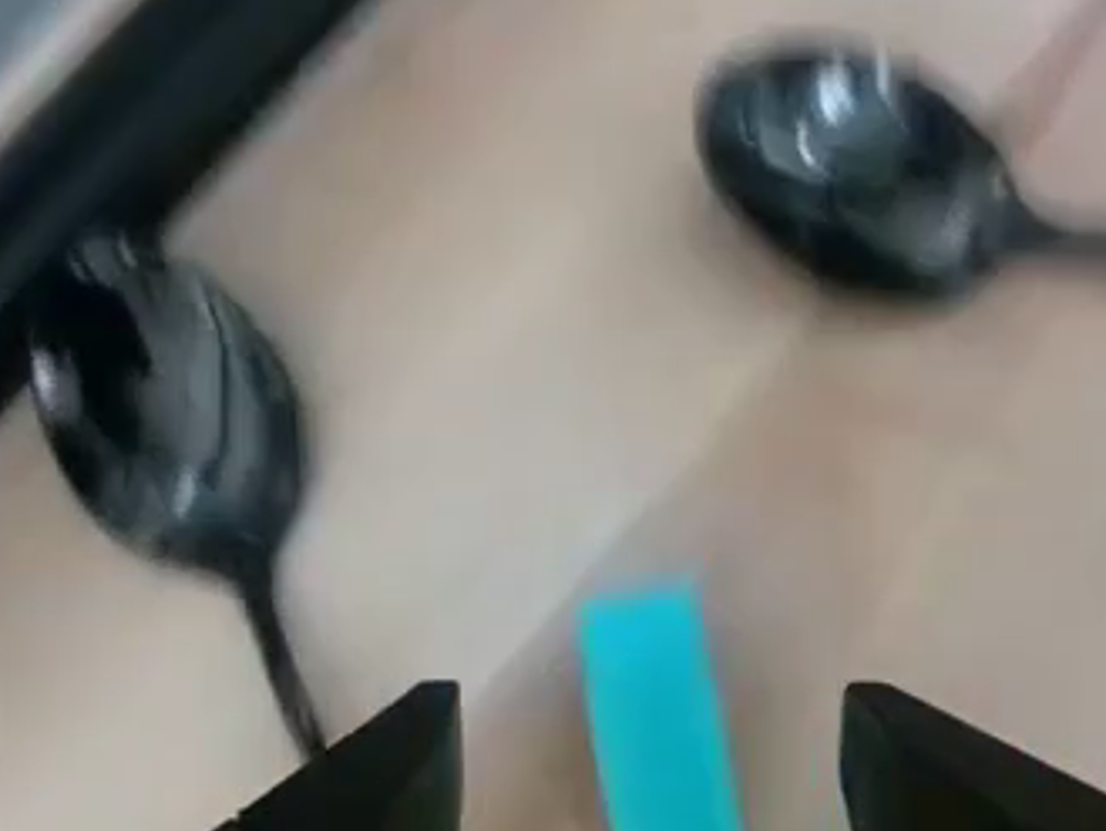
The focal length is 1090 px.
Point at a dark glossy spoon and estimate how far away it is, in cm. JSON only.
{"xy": [163, 391], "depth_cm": 16.1}
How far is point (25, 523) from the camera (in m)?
0.181
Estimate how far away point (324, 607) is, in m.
0.175
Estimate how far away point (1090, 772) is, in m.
0.161
